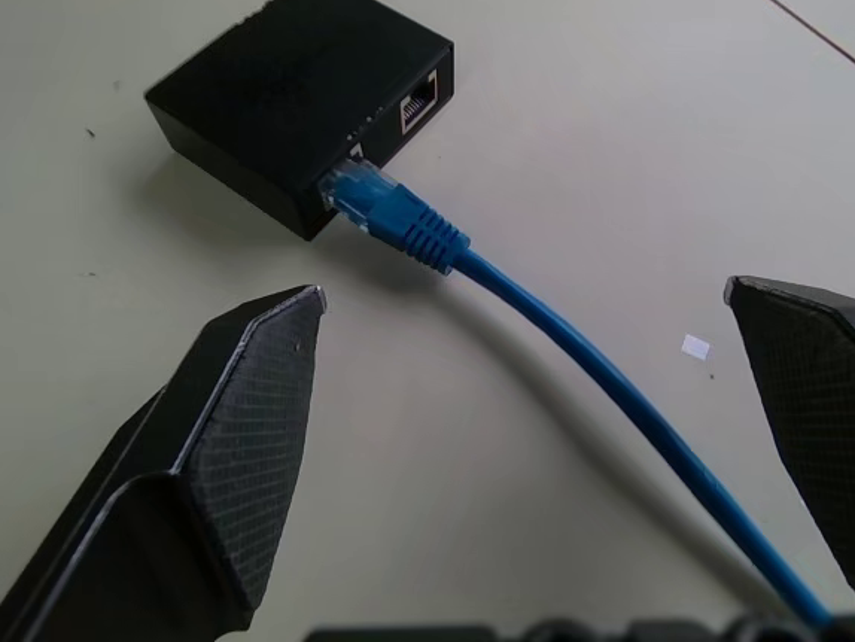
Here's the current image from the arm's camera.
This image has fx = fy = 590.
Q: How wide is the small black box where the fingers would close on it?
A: 6.6 centimetres
